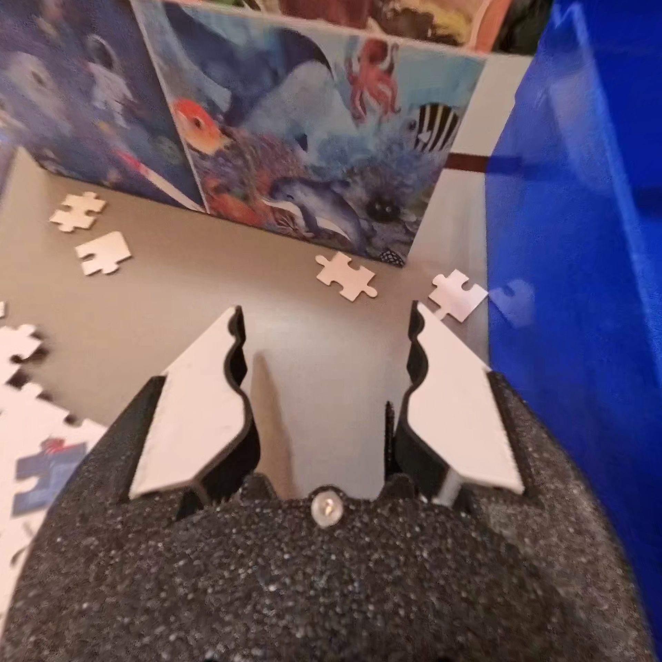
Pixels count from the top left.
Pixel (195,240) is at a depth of 8 in.
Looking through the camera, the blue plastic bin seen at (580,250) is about 4 in away.
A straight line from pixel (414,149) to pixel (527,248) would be 3 in long.
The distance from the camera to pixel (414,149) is 5 in.
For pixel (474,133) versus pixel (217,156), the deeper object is pixel (474,133).
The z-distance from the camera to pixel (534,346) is 5 in.
